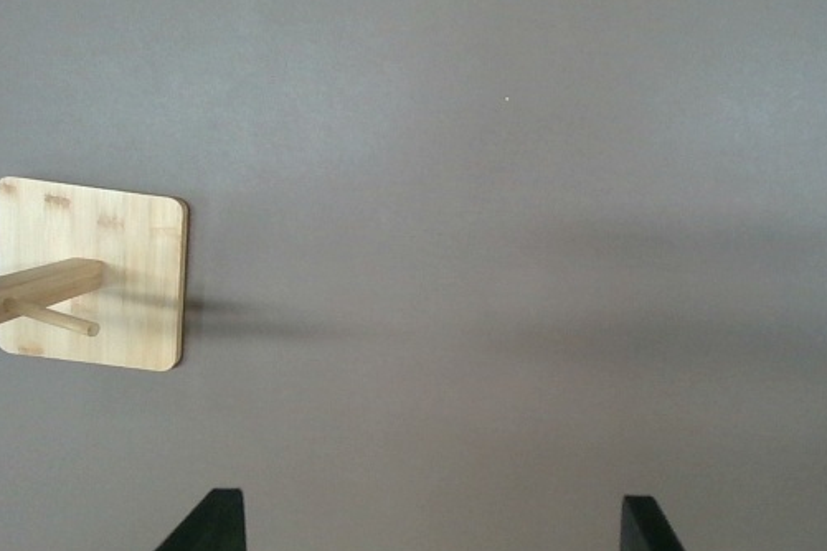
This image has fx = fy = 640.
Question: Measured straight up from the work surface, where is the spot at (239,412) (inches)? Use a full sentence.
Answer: Relative to the work surface, the height of the spot at (239,412) is 0.0 in.

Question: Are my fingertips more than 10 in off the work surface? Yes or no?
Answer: yes

